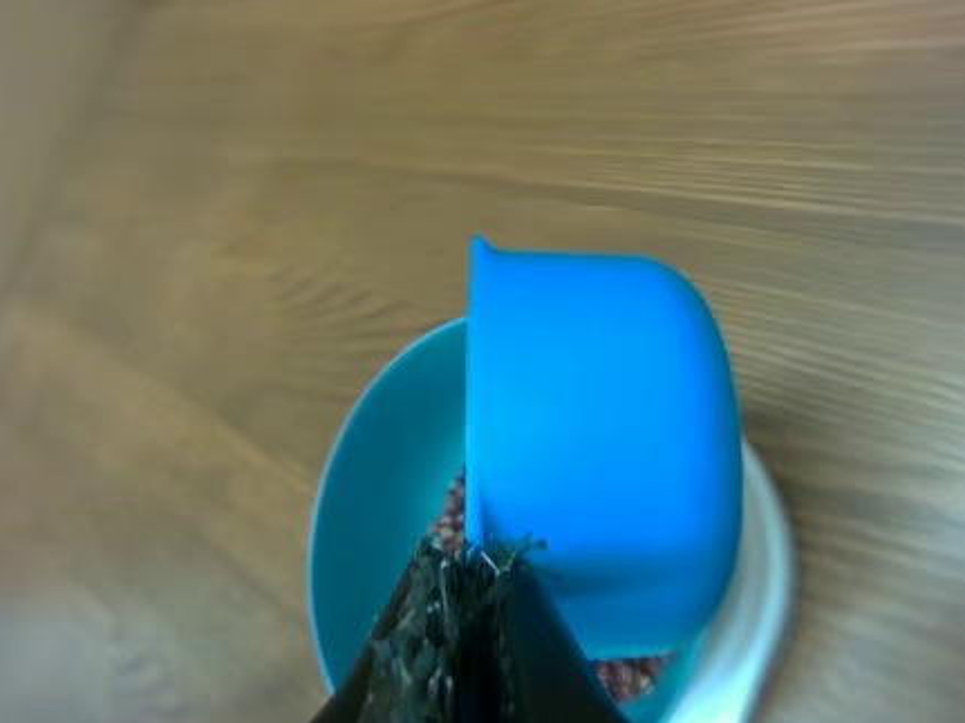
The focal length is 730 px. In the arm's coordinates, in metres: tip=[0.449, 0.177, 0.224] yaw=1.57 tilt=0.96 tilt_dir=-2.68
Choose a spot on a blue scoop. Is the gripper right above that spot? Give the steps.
Blue scoop: at (603, 430)
Spot straight below the gripper: (817, 615)
Offset right in the picture: about 0.011 m, ignoring height (the point only appears left of the landing spot because of the viewpoint)
Offset up in the picture: about 0.023 m
Picture right, in the arm's axes = (cos(yaw), sin(yaw)) = (cos(1.57), sin(1.57)) = (0.001, 1.000)
Picture up, in the arm's axes = (-sin(yaw), cos(yaw)) = (-1.000, 0.001)
Move = offset right * picture right + offset up * picture up = 0.011 * (0.001, 1.000) + 0.023 * (-1.000, 0.001) = (-0.023, 0.011) m
Goal = tip + move = (0.449, 0.177) + (-0.023, 0.011) = (0.426, 0.188) m
Distance to move = sqrt((-0.023)^2 + 0.011^2) = 0.025 m
Lined up (within 0.02 m)? 0.025 >= 0.02, so no
